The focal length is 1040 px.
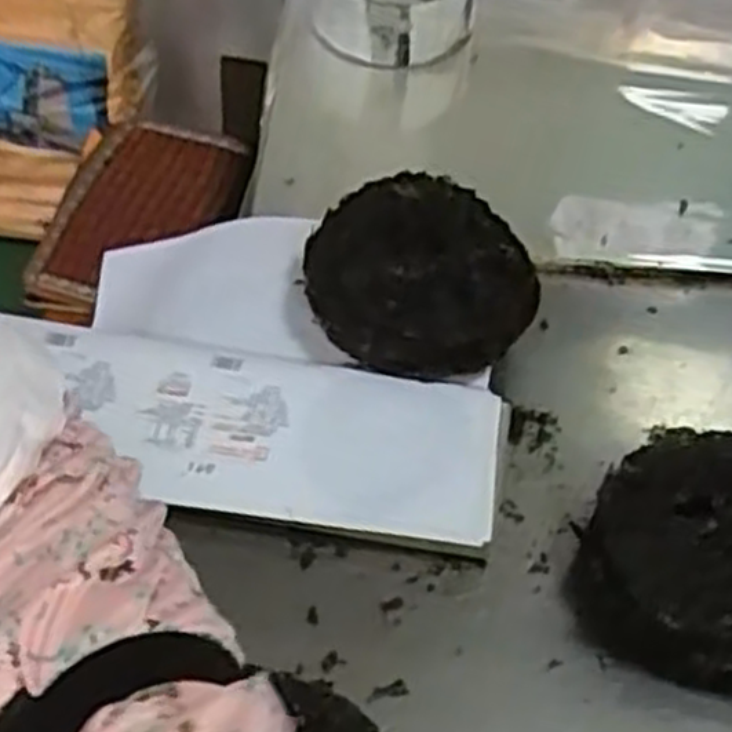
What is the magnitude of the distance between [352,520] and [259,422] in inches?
5.04

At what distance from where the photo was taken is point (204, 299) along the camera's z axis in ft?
3.717

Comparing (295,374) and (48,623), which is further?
(295,374)

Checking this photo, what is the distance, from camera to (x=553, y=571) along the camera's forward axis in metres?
0.899

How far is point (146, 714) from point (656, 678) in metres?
0.670

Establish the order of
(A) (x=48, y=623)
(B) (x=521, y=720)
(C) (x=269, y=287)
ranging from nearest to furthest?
(A) (x=48, y=623), (B) (x=521, y=720), (C) (x=269, y=287)

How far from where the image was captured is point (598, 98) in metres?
1.336

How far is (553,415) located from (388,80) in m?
0.509

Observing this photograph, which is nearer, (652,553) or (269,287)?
(652,553)

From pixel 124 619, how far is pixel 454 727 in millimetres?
564

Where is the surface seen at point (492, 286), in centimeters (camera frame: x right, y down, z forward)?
(11.2, -6.7, 94.2)

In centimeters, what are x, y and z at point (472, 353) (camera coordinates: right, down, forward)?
(9.4, -0.8, 93.9)

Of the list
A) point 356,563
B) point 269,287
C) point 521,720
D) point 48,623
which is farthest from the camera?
point 269,287

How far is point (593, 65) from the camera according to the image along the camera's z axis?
1.320m

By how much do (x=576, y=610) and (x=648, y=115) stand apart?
28.14 inches

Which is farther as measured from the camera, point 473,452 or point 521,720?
point 473,452

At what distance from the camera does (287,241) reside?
1080mm

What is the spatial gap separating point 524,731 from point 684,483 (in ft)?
0.799

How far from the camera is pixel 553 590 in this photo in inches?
34.99

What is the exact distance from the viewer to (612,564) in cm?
83.6

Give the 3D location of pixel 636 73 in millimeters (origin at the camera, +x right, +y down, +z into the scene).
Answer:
(322, -340, 1310)

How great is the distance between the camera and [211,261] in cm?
113.5

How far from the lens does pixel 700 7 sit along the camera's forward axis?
1.548 meters
